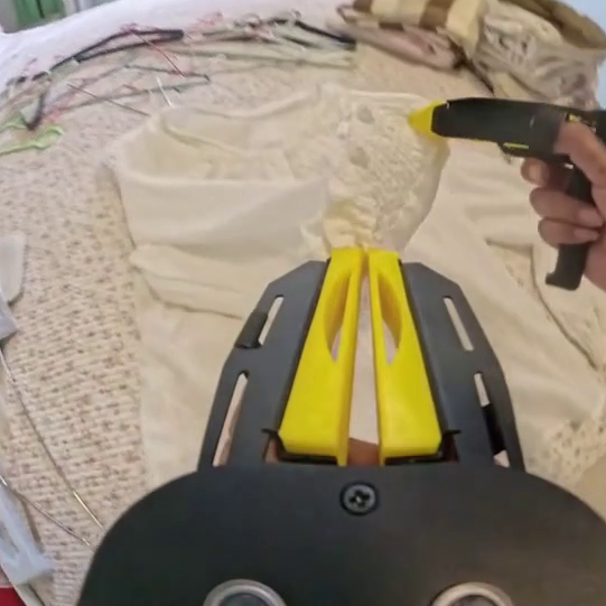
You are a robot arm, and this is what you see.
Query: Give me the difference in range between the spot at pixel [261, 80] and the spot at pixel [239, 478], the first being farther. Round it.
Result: It's 55 centimeters deeper.
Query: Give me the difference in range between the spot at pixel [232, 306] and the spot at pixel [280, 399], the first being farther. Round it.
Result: It's 31 centimeters deeper.
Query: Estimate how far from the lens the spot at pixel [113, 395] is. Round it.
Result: Depth: 36 centimeters.
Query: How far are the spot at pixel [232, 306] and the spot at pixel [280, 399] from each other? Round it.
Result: Close to 32 centimeters.
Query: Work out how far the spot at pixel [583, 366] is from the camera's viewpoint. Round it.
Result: 35 centimeters or so.
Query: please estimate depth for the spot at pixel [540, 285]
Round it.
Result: About 39 centimeters from the camera.
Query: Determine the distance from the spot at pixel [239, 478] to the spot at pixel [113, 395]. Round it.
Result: Close to 38 centimeters.
